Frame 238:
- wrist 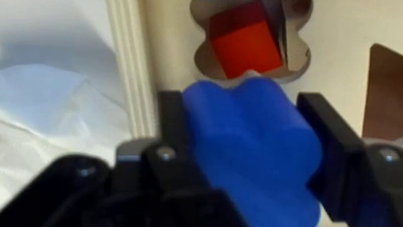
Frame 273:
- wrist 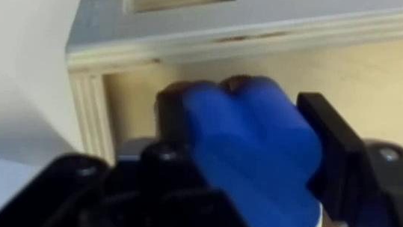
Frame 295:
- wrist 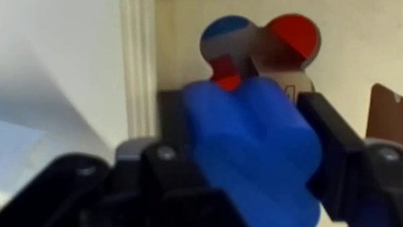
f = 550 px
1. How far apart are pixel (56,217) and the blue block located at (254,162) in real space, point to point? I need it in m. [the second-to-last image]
0.063
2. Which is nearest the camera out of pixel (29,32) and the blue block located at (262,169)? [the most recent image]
blue block located at (262,169)
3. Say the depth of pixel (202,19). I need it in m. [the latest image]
0.171
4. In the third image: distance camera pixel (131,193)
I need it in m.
0.120
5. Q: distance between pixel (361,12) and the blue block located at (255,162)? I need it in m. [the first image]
0.065
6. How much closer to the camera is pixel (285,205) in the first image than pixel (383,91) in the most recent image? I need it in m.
0.046
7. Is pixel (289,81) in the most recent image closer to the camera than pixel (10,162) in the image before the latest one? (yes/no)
yes
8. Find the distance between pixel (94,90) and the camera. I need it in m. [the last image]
0.326
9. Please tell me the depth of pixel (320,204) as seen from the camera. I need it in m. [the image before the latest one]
0.151
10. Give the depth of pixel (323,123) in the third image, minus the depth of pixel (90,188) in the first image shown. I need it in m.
0.038
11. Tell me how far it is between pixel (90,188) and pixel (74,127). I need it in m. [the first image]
0.216
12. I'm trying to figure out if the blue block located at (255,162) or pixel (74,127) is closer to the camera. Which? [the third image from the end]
blue block located at (255,162)
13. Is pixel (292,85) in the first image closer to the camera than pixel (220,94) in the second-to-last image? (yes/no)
no
